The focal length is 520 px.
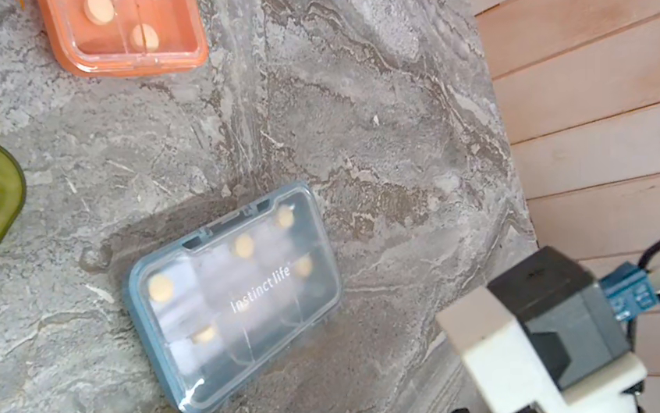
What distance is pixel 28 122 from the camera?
196mm

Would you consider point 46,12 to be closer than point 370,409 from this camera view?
Yes

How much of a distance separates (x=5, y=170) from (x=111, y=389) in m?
0.088

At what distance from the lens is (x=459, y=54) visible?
0.471 m

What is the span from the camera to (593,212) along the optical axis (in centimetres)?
59.8

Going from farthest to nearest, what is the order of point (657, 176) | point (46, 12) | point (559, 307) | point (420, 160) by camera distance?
1. point (657, 176)
2. point (420, 160)
3. point (46, 12)
4. point (559, 307)

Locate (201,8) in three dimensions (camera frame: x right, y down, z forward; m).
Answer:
(-0.065, -0.091, 0.270)

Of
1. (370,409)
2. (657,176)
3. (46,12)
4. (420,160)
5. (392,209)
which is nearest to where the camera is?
(46,12)

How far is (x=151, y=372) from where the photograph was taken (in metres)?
0.215

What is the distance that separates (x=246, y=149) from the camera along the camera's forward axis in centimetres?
27.5

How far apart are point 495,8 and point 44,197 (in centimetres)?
51.3

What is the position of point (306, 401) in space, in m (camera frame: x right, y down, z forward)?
(-0.013, 0.101, 0.278)

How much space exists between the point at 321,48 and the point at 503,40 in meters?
0.325

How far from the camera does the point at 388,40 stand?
391mm

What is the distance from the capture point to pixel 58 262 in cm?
19.5

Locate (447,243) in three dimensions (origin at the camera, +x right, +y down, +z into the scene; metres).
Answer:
(0.089, 0.029, 0.411)

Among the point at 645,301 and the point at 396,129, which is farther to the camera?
the point at 396,129

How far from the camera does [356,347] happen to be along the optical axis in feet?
1.032

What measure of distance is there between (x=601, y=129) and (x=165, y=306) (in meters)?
0.511

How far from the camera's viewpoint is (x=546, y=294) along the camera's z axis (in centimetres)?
16.5

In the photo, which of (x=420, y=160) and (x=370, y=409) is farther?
(x=420, y=160)

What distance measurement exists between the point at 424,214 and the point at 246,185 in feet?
0.538

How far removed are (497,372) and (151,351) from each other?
0.130m
